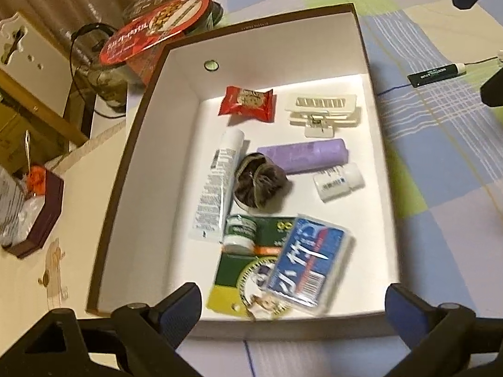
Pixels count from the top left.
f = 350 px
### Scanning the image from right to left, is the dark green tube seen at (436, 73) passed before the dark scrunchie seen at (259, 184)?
yes

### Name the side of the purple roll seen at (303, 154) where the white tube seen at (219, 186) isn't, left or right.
right

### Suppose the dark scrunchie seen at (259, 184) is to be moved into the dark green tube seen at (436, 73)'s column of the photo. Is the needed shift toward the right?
yes

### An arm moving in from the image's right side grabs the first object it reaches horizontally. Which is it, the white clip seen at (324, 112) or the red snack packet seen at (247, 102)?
the white clip

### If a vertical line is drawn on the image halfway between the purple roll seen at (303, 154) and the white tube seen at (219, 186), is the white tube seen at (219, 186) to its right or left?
left

